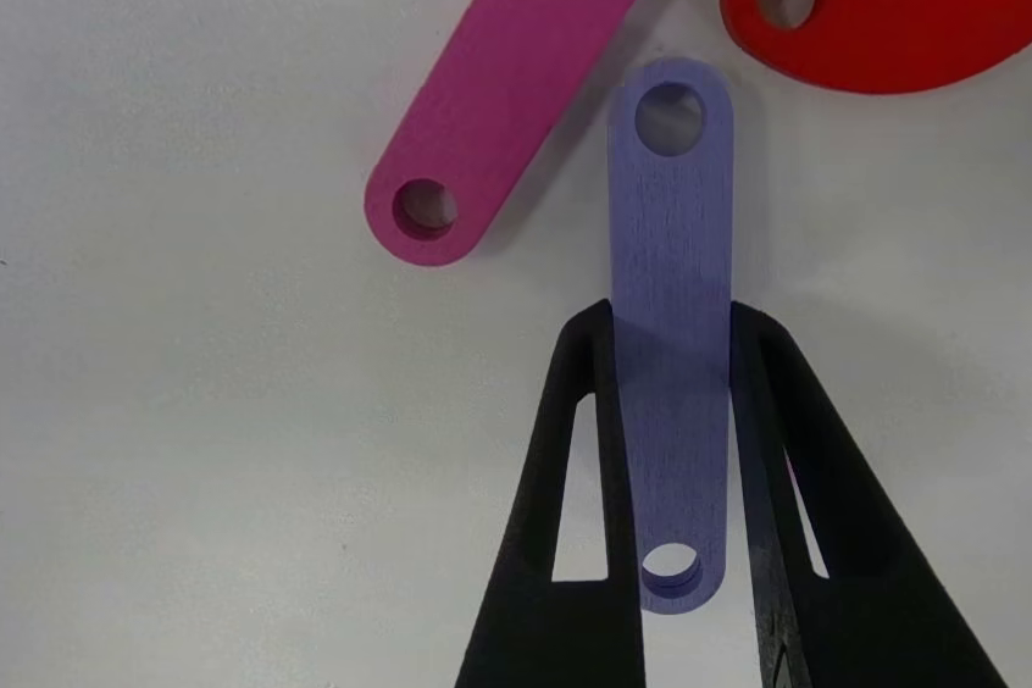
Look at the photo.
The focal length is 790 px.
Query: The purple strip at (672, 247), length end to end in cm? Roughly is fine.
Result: 9
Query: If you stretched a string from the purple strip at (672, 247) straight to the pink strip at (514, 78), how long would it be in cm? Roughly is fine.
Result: 3
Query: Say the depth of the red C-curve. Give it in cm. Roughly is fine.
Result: 11
